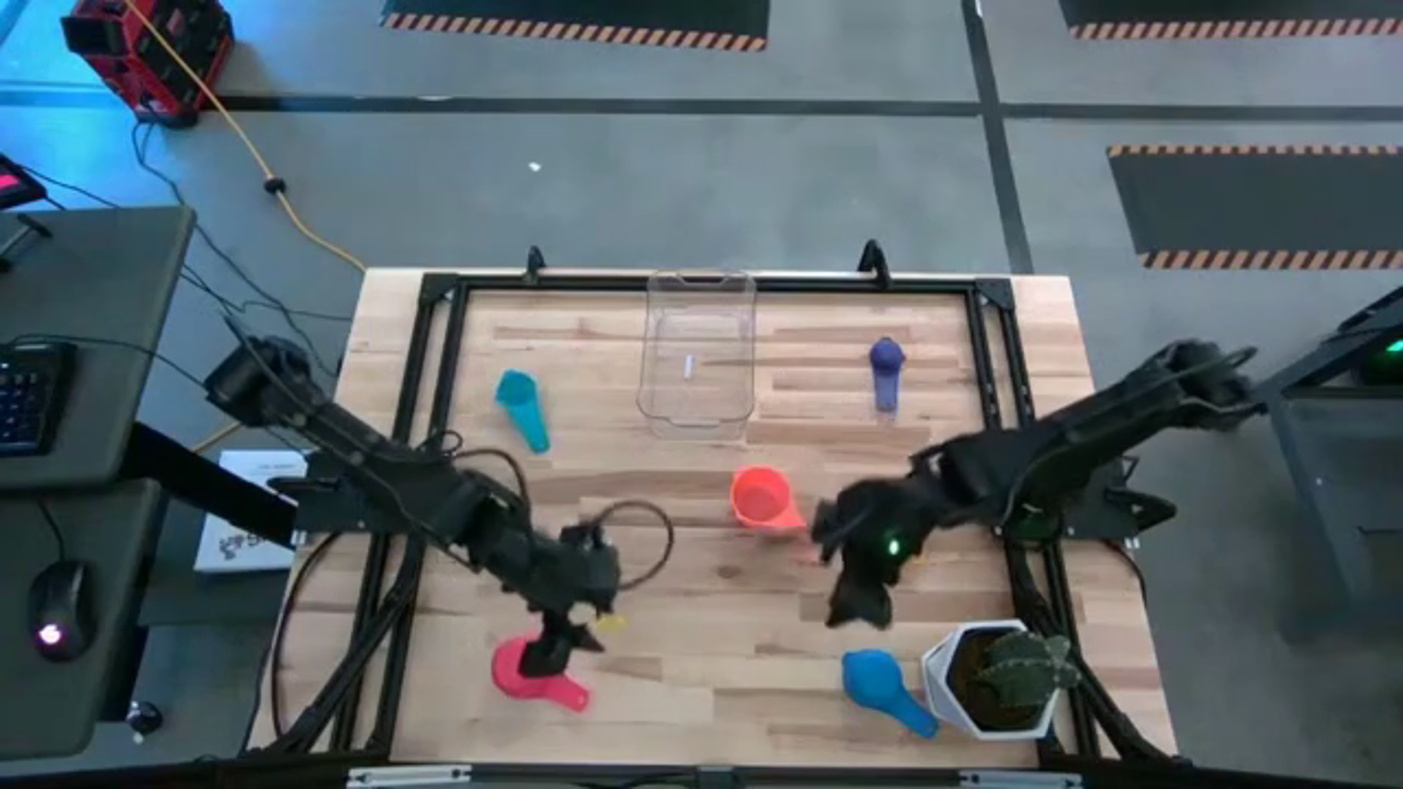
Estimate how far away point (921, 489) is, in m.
0.68
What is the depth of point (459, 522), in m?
0.65
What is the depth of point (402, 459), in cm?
65.6
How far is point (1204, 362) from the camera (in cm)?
68.9
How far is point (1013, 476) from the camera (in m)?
0.68
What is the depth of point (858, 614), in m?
0.70
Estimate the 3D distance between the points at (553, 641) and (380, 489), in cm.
34.3
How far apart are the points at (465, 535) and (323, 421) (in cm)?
16.7
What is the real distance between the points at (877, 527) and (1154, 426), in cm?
34.3
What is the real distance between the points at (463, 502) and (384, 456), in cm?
8.5
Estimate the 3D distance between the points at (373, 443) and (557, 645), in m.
0.27
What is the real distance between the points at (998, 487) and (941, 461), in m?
0.06
